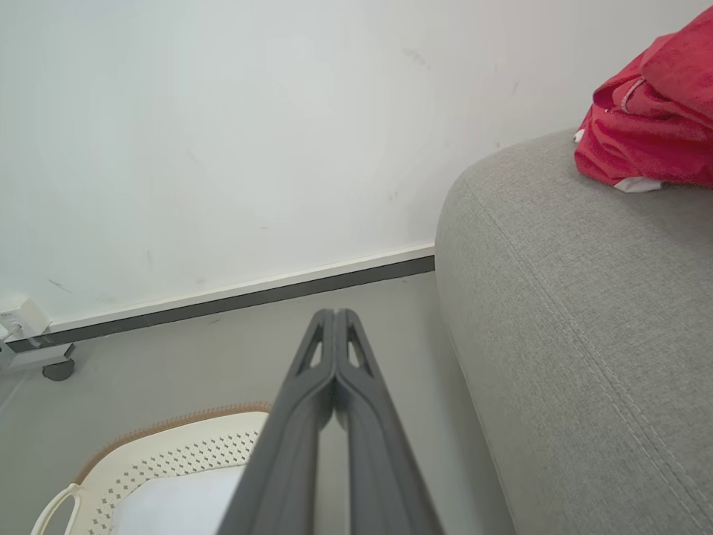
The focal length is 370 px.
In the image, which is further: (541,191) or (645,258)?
(541,191)

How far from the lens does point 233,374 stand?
0.704m

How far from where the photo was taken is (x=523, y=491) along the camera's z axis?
0.865 feet

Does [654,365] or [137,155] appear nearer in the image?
[654,365]

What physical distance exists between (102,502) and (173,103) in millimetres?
620

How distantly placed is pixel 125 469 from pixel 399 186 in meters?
0.643

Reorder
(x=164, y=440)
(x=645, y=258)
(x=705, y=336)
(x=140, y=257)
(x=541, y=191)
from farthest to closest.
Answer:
1. (x=140, y=257)
2. (x=164, y=440)
3. (x=541, y=191)
4. (x=645, y=258)
5. (x=705, y=336)

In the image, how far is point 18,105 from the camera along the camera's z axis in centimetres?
60.5

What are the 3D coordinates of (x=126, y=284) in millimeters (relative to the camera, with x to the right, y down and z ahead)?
(-547, 38, 822)

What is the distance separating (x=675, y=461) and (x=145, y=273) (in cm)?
91.5

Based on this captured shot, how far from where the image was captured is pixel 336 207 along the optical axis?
29.07 inches

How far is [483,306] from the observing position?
332 millimetres

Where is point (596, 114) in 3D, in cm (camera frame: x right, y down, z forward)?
(19.4, -12.3, 30.5)

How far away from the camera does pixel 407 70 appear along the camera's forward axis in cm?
61.0

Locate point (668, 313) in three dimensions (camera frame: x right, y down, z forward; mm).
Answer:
(176, 26, 205)

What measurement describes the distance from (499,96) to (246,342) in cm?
67.5

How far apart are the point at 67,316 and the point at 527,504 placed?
1067 millimetres

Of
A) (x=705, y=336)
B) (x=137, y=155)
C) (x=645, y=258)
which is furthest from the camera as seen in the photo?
(x=137, y=155)

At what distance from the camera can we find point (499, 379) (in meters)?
0.295

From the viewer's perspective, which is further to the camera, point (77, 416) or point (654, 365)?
point (77, 416)

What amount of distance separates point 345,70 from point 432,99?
0.153 metres

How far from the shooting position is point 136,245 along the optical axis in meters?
0.768

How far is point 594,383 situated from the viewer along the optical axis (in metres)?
0.208
